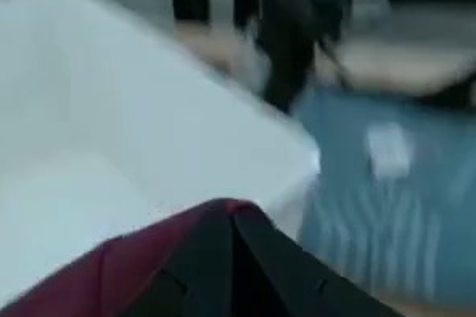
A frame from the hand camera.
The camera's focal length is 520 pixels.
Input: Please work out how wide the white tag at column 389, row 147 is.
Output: Approximately 4.6 cm.
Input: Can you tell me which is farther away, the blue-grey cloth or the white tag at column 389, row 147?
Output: The white tag.
